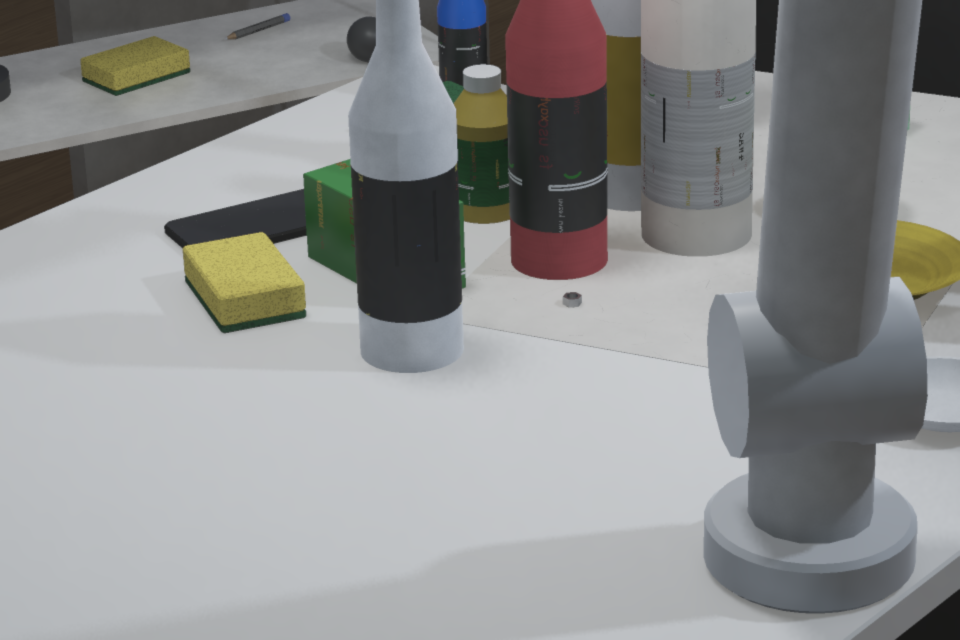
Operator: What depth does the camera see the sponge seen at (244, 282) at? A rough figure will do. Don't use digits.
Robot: Two hundred two centimetres
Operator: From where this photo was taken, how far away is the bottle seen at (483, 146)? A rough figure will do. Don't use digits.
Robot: Two hundred fifteen centimetres
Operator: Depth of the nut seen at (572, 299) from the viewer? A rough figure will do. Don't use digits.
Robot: Two hundred three centimetres
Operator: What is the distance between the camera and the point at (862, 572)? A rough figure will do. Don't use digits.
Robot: One hundred sixty-three centimetres
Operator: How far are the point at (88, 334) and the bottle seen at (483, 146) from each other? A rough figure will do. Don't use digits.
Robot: Thirty-six centimetres
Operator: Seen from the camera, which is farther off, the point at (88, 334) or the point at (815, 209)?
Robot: The point at (88, 334)
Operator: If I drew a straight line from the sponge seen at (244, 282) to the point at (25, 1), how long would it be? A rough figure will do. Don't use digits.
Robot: Three hundred twenty-three centimetres
